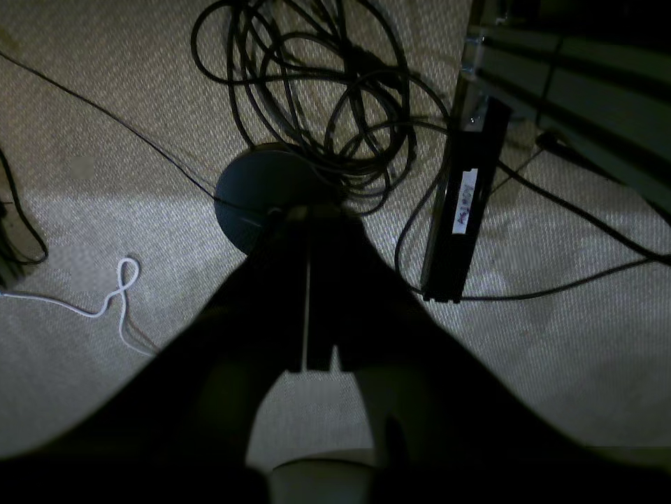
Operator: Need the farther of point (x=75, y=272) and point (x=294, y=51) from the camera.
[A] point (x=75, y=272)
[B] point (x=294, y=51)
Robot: A
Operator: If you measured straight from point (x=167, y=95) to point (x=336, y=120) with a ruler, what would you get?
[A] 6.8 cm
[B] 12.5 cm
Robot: B
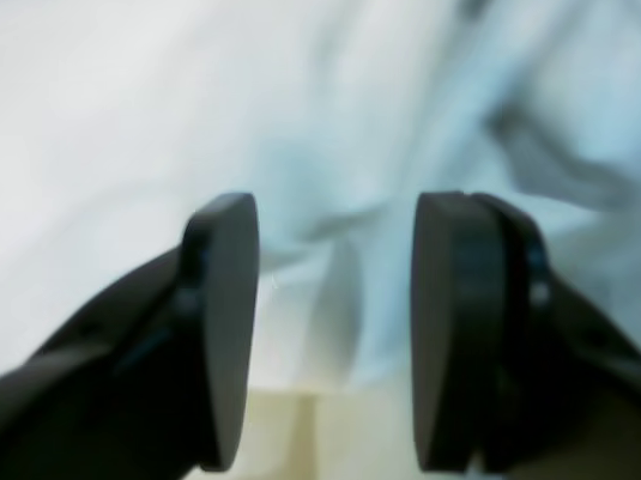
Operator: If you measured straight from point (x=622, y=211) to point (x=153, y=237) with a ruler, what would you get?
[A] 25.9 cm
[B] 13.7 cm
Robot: B
